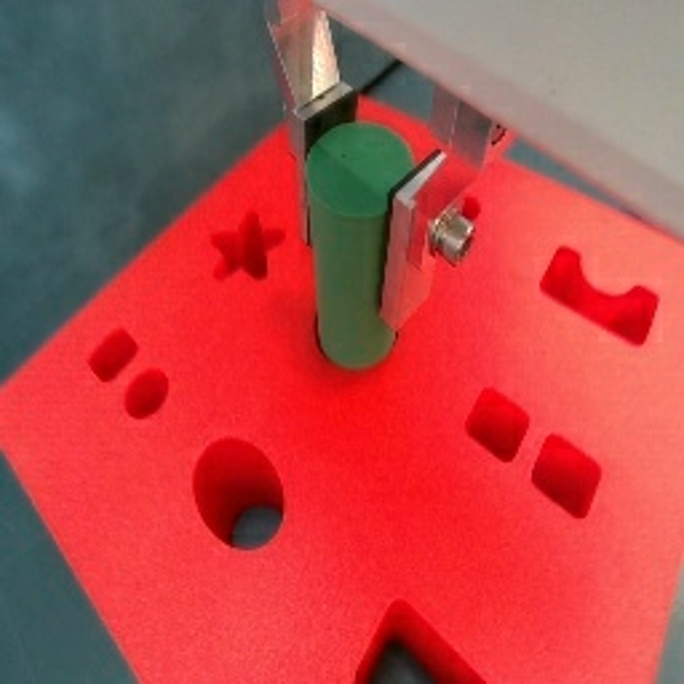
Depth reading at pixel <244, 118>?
0.291 m
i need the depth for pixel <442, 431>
0.150 m
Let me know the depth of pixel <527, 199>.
0.202 m
